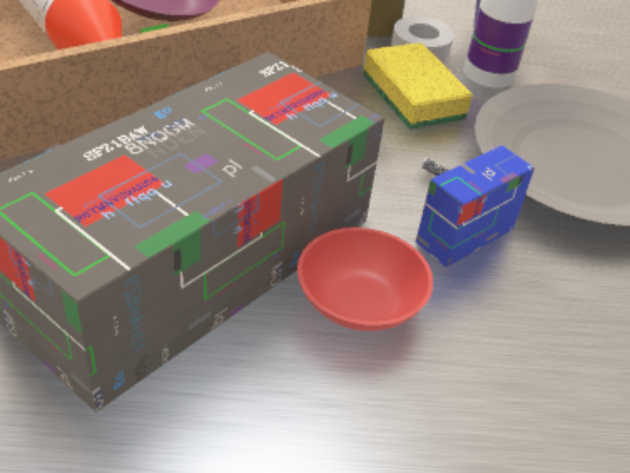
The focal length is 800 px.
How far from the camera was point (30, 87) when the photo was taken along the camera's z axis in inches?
23.64

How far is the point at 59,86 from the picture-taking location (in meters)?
0.61

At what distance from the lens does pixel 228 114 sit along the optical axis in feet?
1.74

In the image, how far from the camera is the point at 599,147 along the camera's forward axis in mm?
707

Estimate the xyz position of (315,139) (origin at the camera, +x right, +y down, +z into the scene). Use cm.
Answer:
(0.1, -6.2, 52.0)

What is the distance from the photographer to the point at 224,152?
0.50 meters

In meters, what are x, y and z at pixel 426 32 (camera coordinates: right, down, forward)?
(0.115, -0.207, 0.819)

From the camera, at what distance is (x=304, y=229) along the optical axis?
0.54 meters

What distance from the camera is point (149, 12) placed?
2.355 ft

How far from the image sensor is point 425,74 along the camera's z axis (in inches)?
28.56

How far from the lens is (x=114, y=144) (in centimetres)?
49.7
